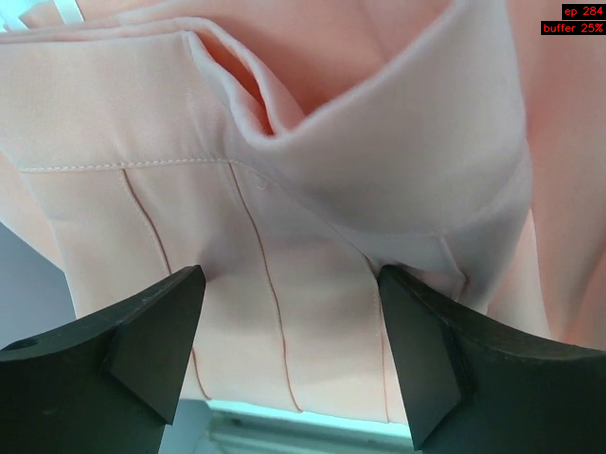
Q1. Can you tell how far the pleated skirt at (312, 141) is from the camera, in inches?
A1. Measured from the camera, the pleated skirt at (312, 141) is 4.0 inches away.

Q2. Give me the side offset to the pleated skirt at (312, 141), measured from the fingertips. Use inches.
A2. The arm's lateral step to align the jaws with the pleated skirt at (312, 141) is 0.3 inches to the right.

